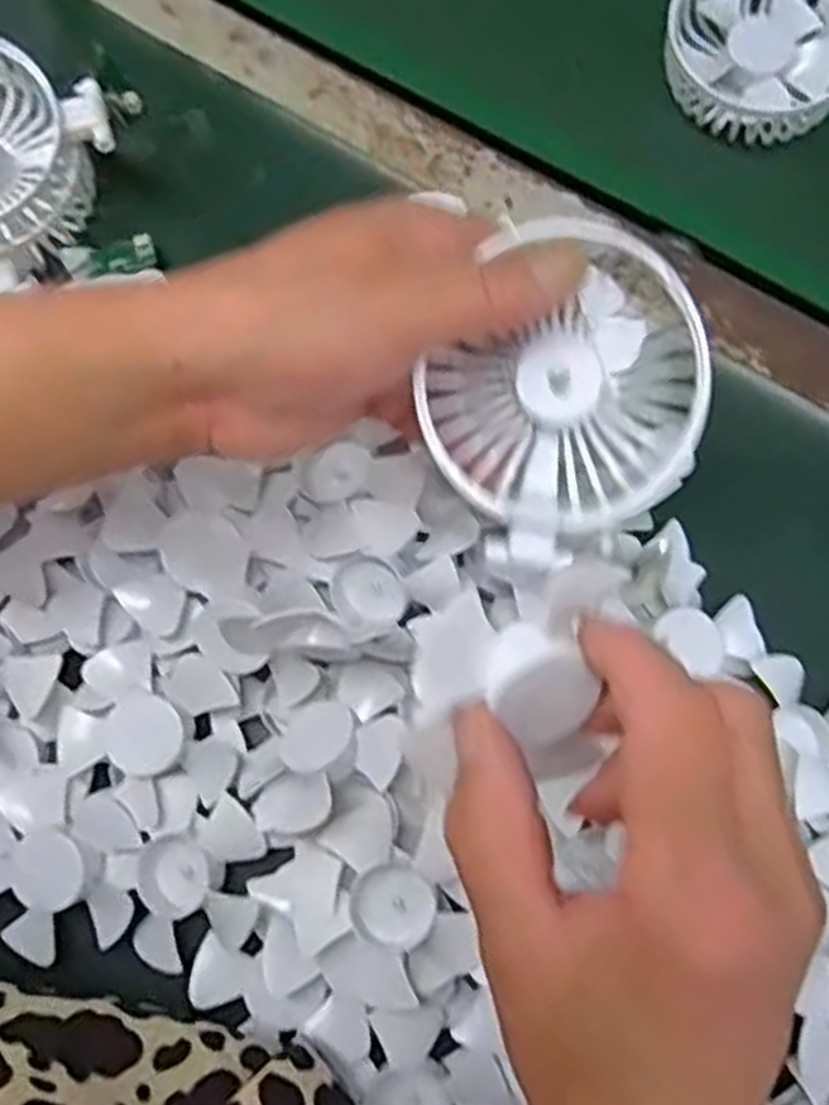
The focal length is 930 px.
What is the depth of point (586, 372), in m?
0.279
